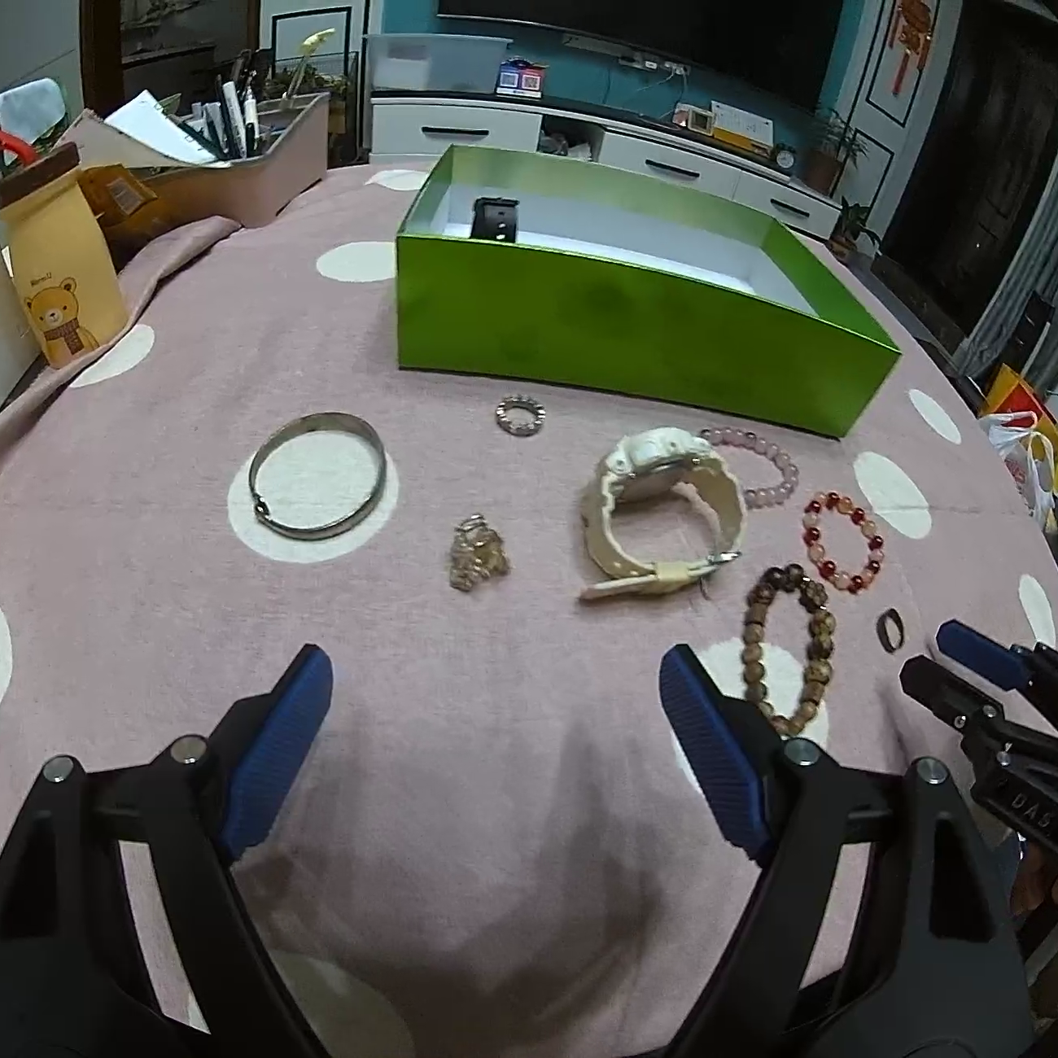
Along the viewing direction, how far away is the pink cloth at (496, 842), in meters?
Answer: ~0.126 m.
is the small gold-coloured cluster charm at (478, 556) over 0.01 m wide
Answer: Yes.
distance camera the small gold-coloured cluster charm at (478, 556)
Report lengths in meters.
Answer: ~0.171 m.
How far into the scene is the cream plastic wristwatch at (663, 456), counting from the camera, in meters?
Answer: ~0.173 m.
